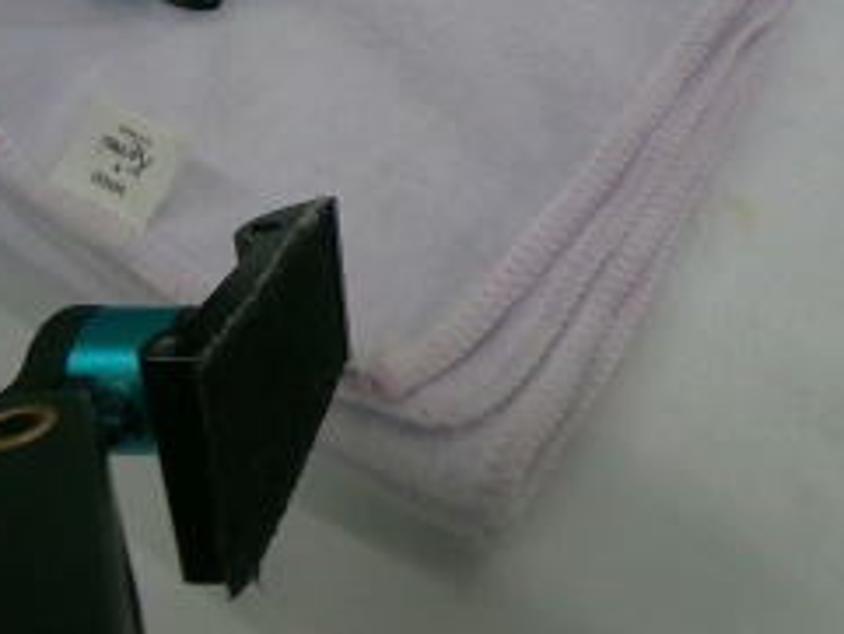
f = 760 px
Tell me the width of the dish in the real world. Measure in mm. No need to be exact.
Dish not found

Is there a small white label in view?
Yes

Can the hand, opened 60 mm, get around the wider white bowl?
Not in frame

